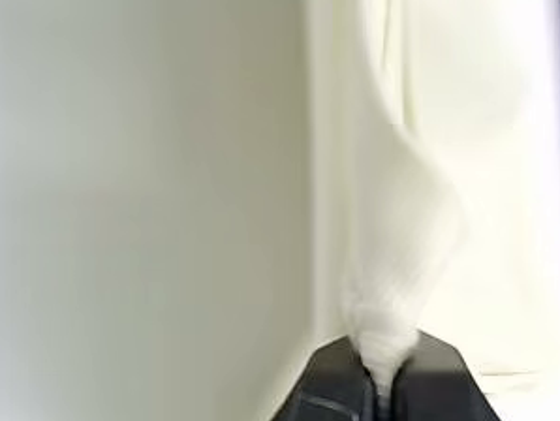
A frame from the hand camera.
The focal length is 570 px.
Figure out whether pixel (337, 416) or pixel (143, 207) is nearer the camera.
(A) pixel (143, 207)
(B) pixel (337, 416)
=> (B)
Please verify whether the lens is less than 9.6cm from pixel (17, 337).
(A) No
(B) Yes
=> (A)
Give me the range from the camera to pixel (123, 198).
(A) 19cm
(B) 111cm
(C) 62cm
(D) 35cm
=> (A)
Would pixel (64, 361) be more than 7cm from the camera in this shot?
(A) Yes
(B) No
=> (A)
